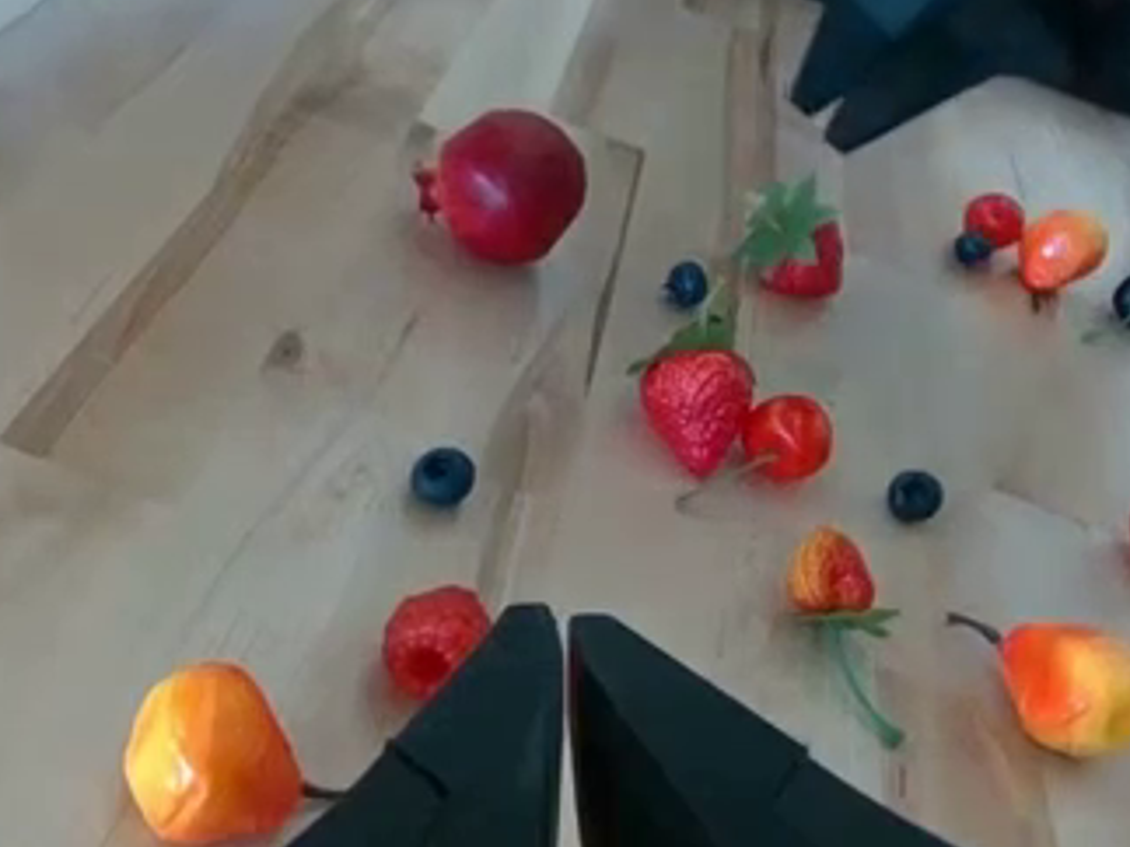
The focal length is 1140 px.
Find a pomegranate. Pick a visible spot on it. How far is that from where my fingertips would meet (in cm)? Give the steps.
Where the fingertips would meet: at (566, 656), depth ≈ 11.0 cm
Pomegranate: at (502, 187), depth ≈ 36.1 cm
Ahead = object depth - fingertip depth = 36.1 - 11.0 = 25.1 cm
Right of the fingertips ≈ 0.3 cm
Down from the fingertips ≈ -10.5 cm
Total distance = √(ahead² + right² + down²) = √(25.1² + 0.3² + (-10.5)²) = 27.2 cm
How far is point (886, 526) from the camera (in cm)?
34.5
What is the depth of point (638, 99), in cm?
49.6
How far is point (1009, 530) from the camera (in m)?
0.36
